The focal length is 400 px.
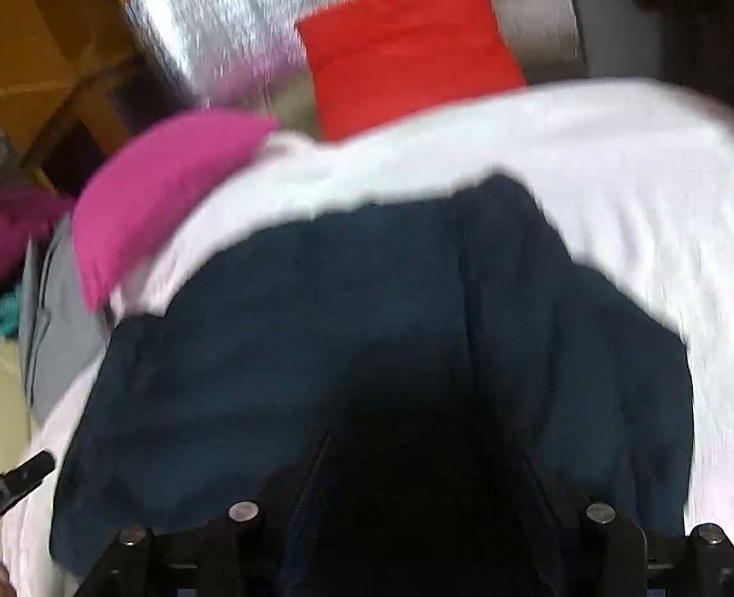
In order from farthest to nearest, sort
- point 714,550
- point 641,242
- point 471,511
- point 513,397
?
point 641,242, point 513,397, point 471,511, point 714,550

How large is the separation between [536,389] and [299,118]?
97.6cm

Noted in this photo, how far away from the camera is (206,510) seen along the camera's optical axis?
175 mm

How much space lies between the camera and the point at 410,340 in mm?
208

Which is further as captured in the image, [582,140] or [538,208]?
[582,140]

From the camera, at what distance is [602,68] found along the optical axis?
71.2 cm

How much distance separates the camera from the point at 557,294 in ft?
0.61

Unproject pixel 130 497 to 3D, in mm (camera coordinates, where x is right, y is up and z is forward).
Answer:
(-162, -125, 203)

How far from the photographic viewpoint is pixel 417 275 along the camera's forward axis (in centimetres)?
24.1

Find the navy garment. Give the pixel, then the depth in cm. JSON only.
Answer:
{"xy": [346, 342], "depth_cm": 22.1}

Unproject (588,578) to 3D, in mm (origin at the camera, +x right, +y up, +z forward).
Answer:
(43, -56, 55)

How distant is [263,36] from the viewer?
77.9cm

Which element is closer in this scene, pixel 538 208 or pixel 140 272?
pixel 538 208

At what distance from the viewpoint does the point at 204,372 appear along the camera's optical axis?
245 mm

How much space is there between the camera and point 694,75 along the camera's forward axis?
560 mm

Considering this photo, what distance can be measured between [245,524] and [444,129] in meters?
0.53

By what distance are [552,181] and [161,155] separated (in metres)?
0.55

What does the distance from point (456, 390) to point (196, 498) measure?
15.2 cm
